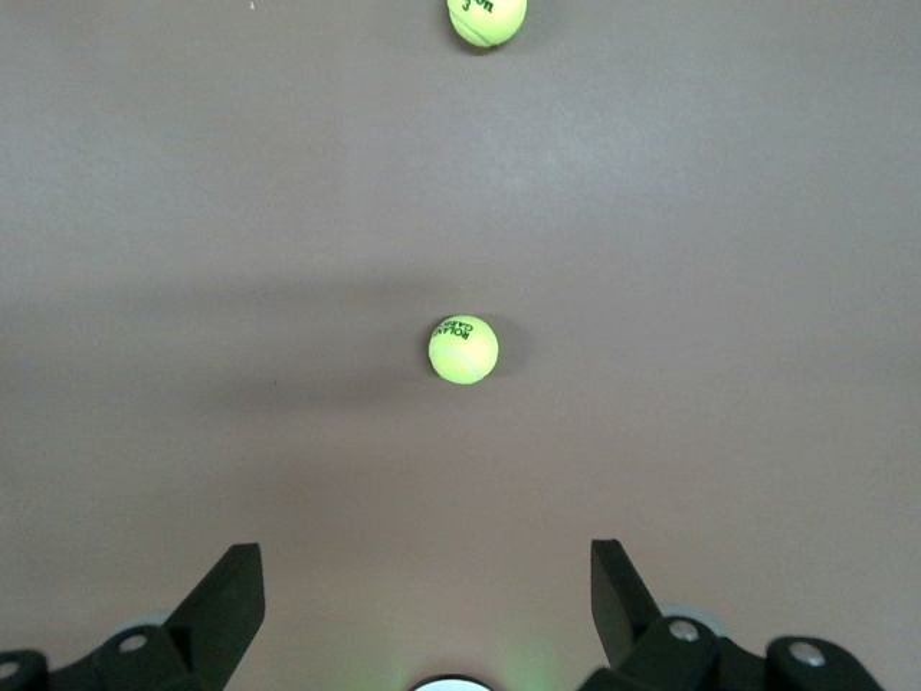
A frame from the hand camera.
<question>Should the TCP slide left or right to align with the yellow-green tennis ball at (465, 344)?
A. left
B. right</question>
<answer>B. right</answer>
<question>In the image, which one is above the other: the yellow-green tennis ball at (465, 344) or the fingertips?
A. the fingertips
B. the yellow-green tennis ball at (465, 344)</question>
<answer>B. the yellow-green tennis ball at (465, 344)</answer>
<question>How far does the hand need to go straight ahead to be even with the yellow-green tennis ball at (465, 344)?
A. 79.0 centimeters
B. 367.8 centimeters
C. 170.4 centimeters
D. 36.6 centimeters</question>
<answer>D. 36.6 centimeters</answer>
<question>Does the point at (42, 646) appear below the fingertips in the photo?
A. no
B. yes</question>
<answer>B. yes</answer>
